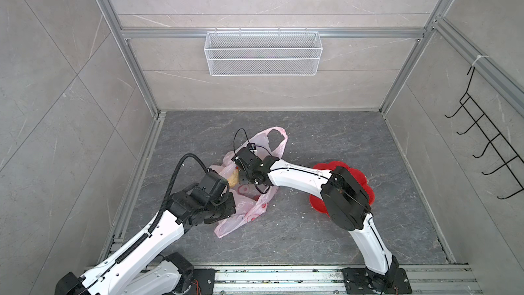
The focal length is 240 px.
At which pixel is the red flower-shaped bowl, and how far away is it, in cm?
(360, 177), 95.1 cm
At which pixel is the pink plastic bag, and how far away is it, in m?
(252, 203), 0.826 m
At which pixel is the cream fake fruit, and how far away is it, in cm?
(234, 180), 91.6 cm
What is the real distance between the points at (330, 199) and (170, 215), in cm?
35.0
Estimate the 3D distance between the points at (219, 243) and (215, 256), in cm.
4.2
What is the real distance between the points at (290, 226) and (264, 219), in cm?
9.7
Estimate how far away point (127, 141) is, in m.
1.014
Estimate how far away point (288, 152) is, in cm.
107.2
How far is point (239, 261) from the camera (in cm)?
79.2
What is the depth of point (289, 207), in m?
0.910
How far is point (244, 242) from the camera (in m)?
0.831
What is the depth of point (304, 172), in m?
0.611
